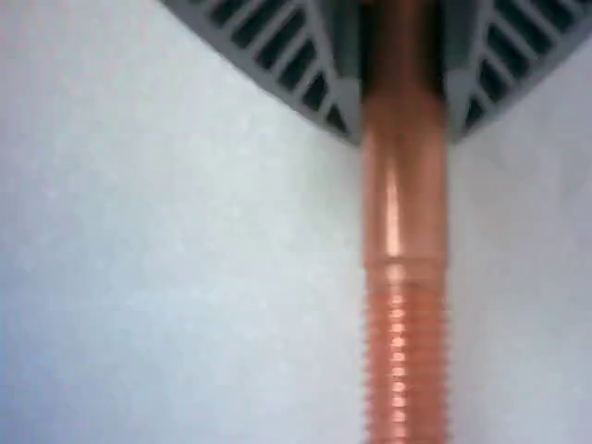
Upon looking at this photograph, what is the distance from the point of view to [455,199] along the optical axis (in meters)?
0.108

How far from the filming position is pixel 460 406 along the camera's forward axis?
0.133 metres

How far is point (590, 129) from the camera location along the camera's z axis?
100 mm

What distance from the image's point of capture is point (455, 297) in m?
0.119

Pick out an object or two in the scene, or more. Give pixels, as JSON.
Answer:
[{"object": "copper bolt", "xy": [405, 277]}]

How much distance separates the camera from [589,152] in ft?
0.333
